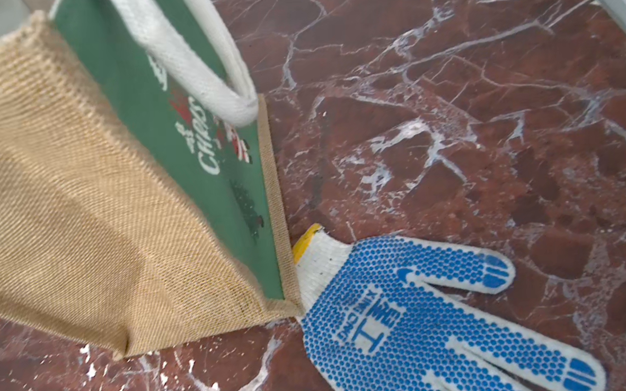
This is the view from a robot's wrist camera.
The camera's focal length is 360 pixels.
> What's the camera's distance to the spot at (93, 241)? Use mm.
212 millimeters
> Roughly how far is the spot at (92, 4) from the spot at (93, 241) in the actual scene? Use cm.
13.7 centimeters
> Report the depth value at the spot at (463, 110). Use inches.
14.5 inches
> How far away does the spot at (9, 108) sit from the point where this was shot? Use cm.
12.7 centimeters
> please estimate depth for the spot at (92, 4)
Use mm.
136 millimeters
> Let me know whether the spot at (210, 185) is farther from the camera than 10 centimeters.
yep
